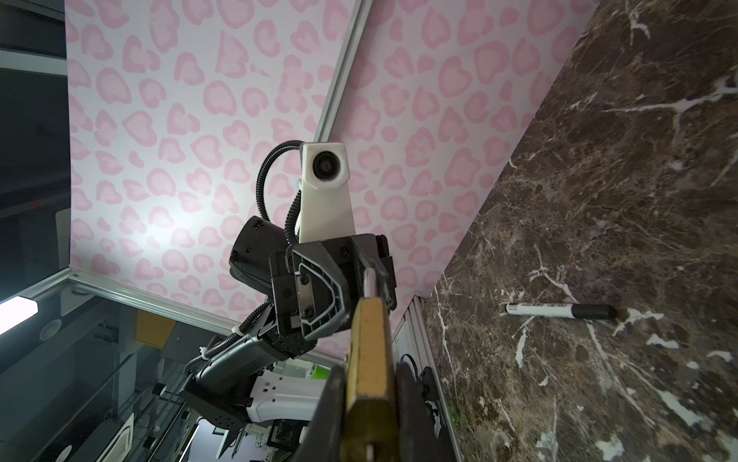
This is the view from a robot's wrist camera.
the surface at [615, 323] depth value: 27 cm
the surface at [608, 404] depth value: 25 cm
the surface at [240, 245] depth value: 26 cm
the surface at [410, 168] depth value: 63 cm
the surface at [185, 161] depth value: 62 cm
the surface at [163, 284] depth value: 74 cm
